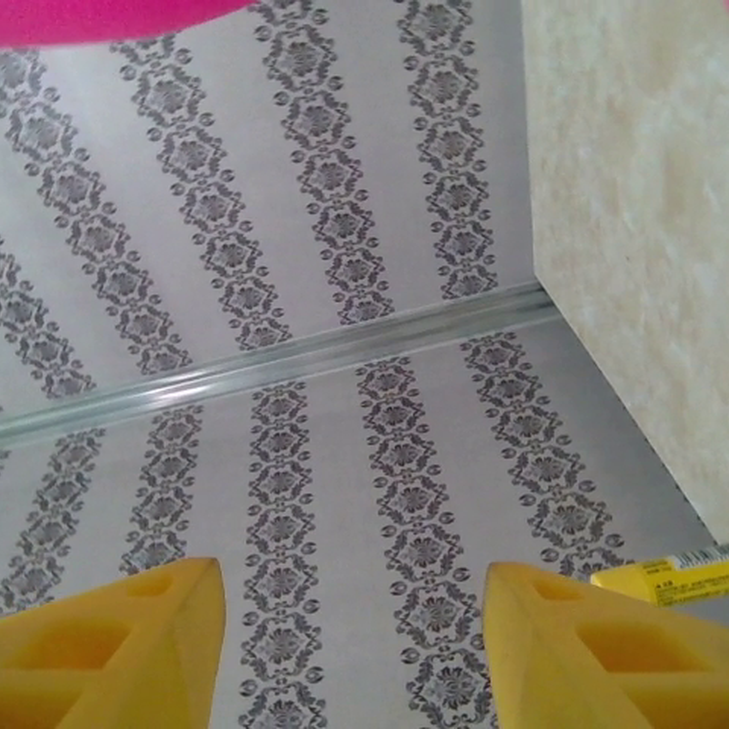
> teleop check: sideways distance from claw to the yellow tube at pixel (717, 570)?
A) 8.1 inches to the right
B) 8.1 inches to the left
A
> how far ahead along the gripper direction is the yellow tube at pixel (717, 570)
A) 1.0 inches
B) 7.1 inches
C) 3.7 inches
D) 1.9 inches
B
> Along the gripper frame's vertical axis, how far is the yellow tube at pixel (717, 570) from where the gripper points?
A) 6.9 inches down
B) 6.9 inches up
A
